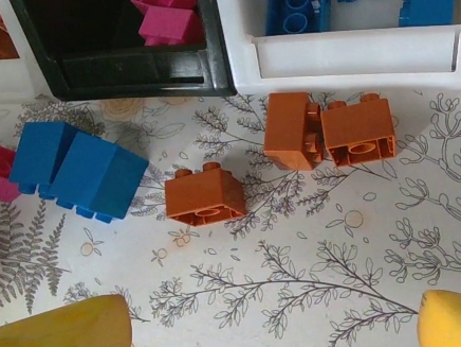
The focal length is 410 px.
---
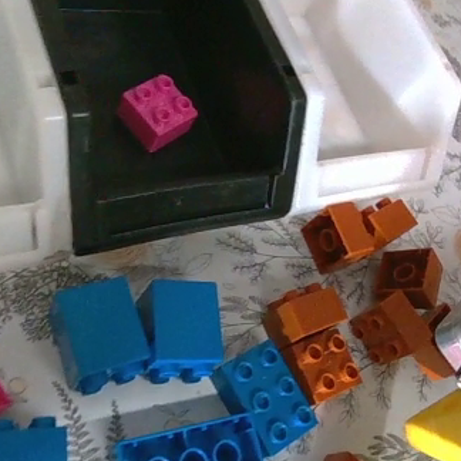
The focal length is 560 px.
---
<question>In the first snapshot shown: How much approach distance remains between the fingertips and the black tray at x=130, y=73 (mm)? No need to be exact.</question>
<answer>160 mm</answer>
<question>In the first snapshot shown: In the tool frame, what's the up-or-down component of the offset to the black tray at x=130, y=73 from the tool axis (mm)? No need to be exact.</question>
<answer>up by 16 mm</answer>
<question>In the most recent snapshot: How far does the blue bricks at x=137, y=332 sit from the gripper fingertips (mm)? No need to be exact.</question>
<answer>153 mm</answer>
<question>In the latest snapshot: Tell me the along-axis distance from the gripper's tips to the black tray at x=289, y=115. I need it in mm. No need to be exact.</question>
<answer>209 mm</answer>
